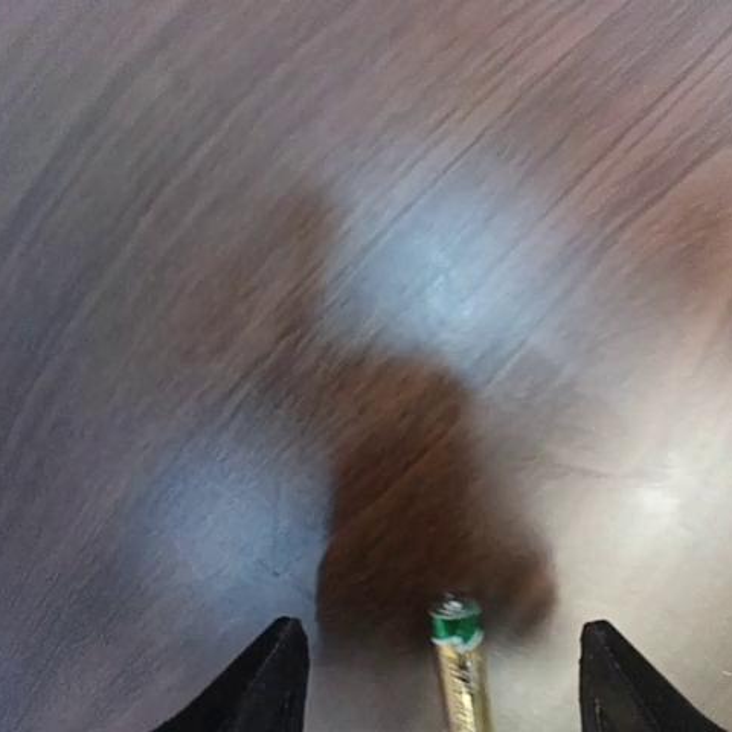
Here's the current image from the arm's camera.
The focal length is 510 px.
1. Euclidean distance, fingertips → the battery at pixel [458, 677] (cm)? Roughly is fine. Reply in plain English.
The Euclidean distance from the gripper fingertips to the battery at pixel [458, 677] is 2cm.
